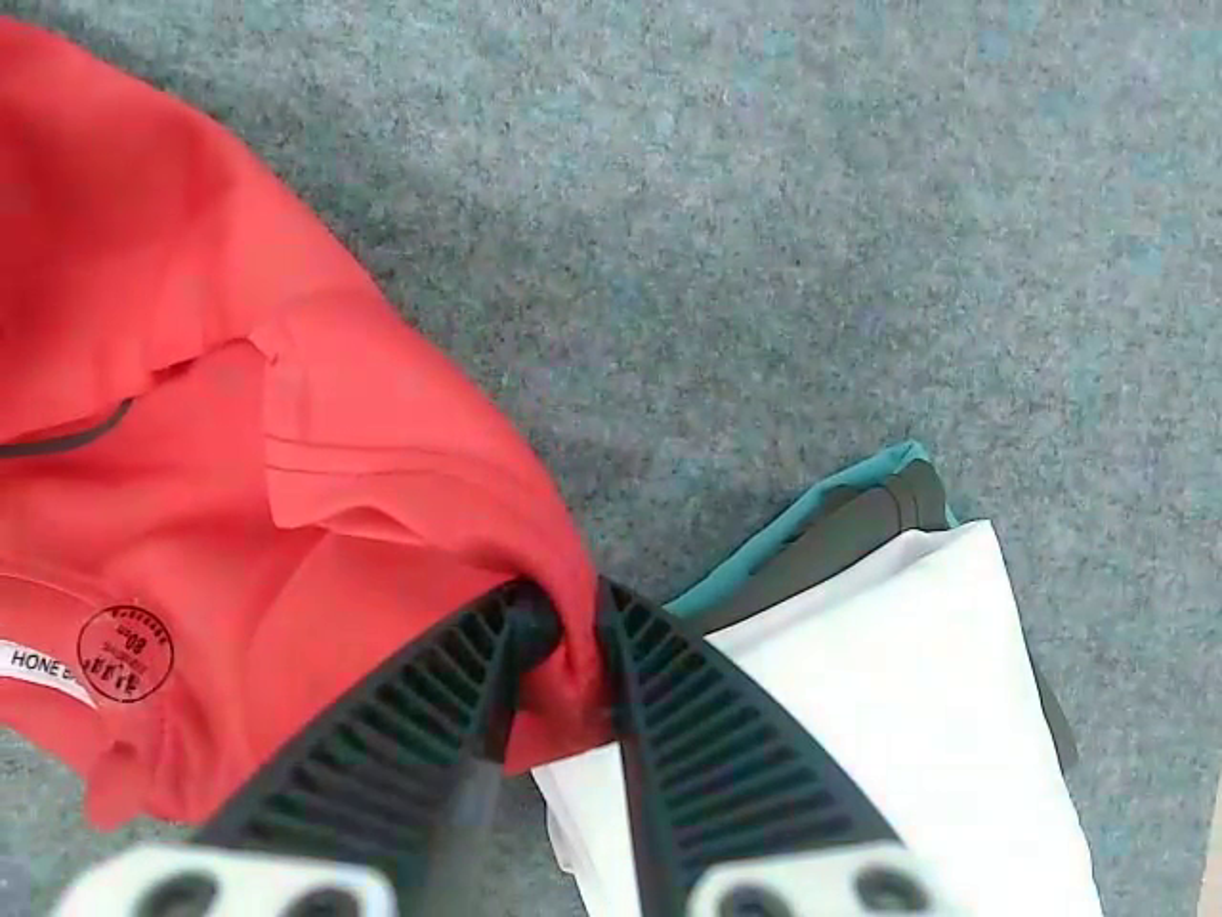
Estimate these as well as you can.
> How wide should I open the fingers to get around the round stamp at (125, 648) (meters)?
I'd say 0.023 m.
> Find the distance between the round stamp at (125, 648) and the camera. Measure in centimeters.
Its depth is about 20.9 cm.
